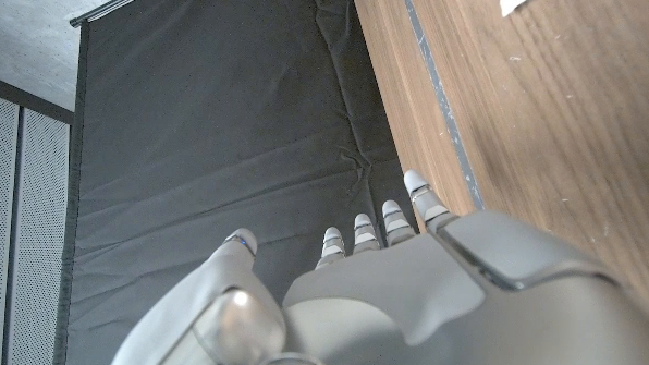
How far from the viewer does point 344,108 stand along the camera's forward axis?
0.583 metres

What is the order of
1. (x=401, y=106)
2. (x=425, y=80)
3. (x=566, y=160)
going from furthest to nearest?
1. (x=401, y=106)
2. (x=425, y=80)
3. (x=566, y=160)

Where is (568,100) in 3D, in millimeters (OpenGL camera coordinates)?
(126, 39, -125)

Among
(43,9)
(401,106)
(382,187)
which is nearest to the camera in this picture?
(401,106)

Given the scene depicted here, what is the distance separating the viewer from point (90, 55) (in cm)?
80.9

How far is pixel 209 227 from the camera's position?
56.1 centimetres

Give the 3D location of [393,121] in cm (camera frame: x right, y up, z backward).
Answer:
(14.2, 11.4, -50.0)

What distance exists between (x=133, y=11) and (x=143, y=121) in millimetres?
403

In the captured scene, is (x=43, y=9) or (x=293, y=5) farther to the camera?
(x=43, y=9)

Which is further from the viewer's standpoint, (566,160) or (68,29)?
(68,29)

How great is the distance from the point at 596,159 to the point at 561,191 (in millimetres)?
28

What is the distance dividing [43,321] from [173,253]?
1018mm

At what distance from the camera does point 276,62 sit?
64.4cm

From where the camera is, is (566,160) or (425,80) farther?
(425,80)

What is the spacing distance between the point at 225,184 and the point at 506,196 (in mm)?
545

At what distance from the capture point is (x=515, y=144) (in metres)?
0.169

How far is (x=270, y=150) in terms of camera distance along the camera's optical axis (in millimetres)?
584

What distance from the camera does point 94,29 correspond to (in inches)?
33.10

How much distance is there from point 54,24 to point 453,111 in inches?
57.35

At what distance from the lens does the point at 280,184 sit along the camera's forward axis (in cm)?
56.0

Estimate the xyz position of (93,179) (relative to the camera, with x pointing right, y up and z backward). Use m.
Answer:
(-0.625, 0.007, -0.664)

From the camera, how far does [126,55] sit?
30.35 inches

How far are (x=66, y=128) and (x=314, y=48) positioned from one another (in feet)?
5.025
